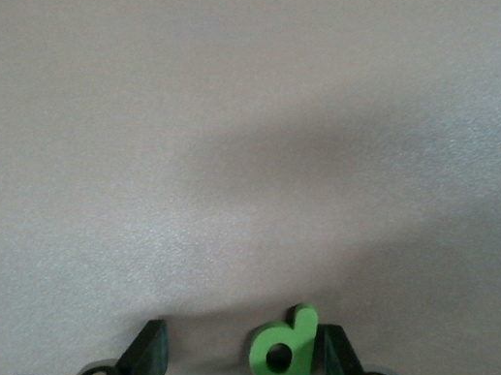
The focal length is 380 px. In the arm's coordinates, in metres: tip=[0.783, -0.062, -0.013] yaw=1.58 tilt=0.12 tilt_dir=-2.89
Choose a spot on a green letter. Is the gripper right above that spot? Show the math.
Green letter: at (285, 351)
Spot straight below the gripper: (244, 348)
Error right in the picture: about 0.017 m
Error up in the picture: about 0.003 m
Picture right, in the arm's axes = (cos(yaw), sin(yaw)) = (cos(1.58), sin(1.58)) = (-0.009, 1.000)
Picture up, in the arm's axes = (-sin(yaw), cos(yaw)) = (-1.000, -0.009)
Move = error right * picture right + error up * picture up = 0.017 * (-0.009, 1.000) + 0.003 * (-1.000, -0.009) = (-0.003, 0.017) m
Target = tip + move = (0.783, -0.062) + (-0.003, 0.017) = (0.780, -0.045) m
Length of the move = sqrt((-0.003)^2 + 0.017^2) = 0.017 m
Lined up (within 0.02 m)? 0.017 < 0.02, so yes
